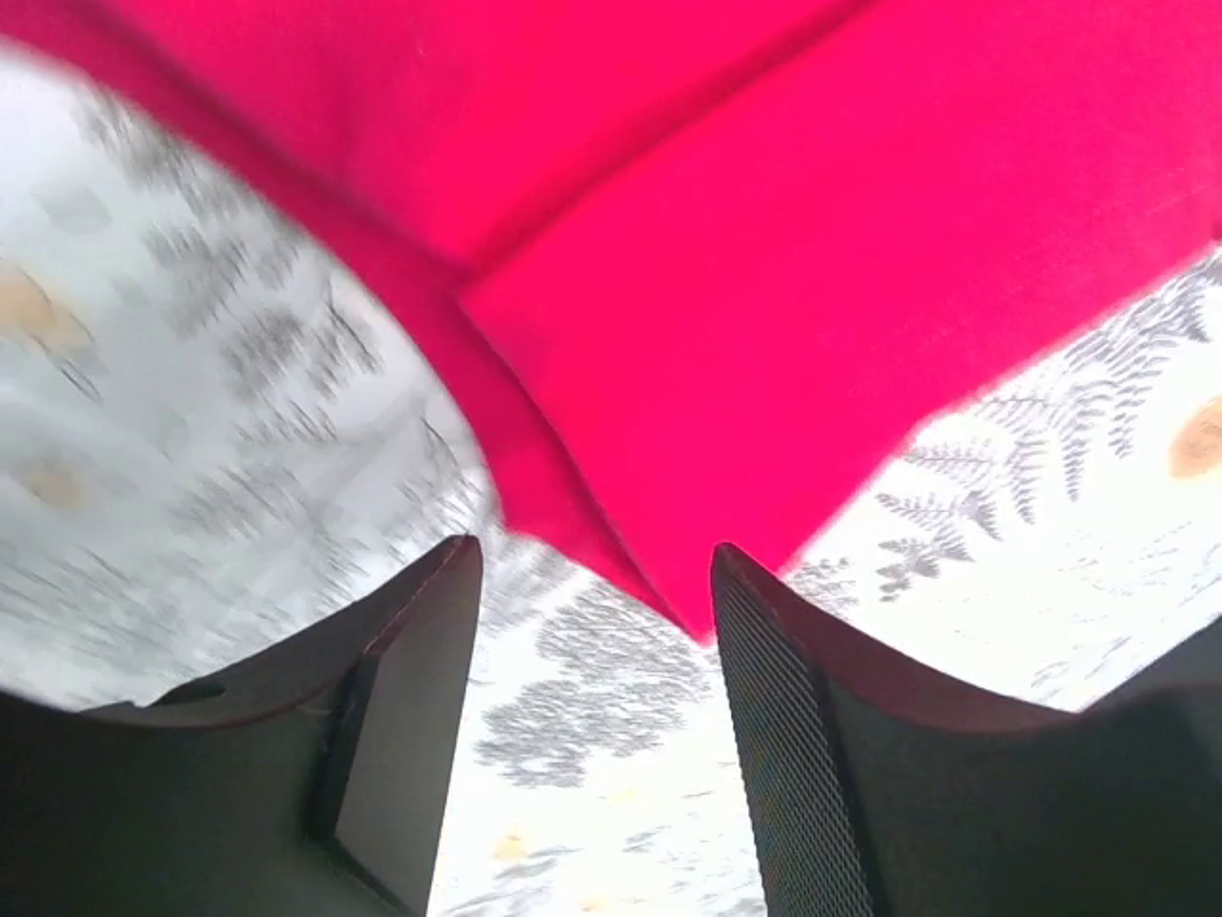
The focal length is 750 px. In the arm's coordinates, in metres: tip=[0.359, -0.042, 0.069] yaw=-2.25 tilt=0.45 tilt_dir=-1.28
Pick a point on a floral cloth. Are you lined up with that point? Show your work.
Floral cloth: at (235, 447)
Where the gripper would land: (536, 435)
Gap right in the picture ≈ -0.073 m
Gap up in the picture ≈ 0.006 m
Picture right, in the arm's axes = (cos(yaw), sin(yaw)) = (cos(-2.25), sin(-2.25)) = (-0.628, -0.778)
Picture up, in the arm's axes = (-sin(yaw), cos(yaw)) = (0.778, -0.628)
Move = gap right * picture right + gap up * picture up = -0.073 * (-0.628, -0.778) + 0.006 * (0.778, -0.628) = (0.051, 0.053) m
New position = tip + move = (0.359, -0.042) + (0.051, 0.053) = (0.410, 0.011) m
Length of the move = sqrt(0.051^2 + 0.053^2) = 0.074 m
Lined up (within 0.02 m)? 0.074 >= 0.02, so no
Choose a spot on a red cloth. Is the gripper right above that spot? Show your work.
Red cloth: at (745, 234)
Where the gripper would land: (536, 435)
Gap right in the picture ≈ 0.053 m
Gap up in the picture ≈ 0.049 m
Picture right, in the arm's axes = (cos(yaw), sin(yaw)) = (cos(-2.25), sin(-2.25)) = (-0.628, -0.778)
Picture up, in the arm's axes = (-sin(yaw), cos(yaw)) = (0.778, -0.628)
Move = gap right * picture right + gap up * picture up = 0.053 * (-0.628, -0.778) + 0.049 * (0.778, -0.628) = (0.005, -0.072) m
New position = tip + move = (0.359, -0.042) + (0.005, -0.072) = (0.364, -0.114) m
Length of the move = sqrt(0.005^2 + (-0.072)^2) = 0.072 m
Lined up (within 0.02 m)? 0.072 >= 0.02, so no
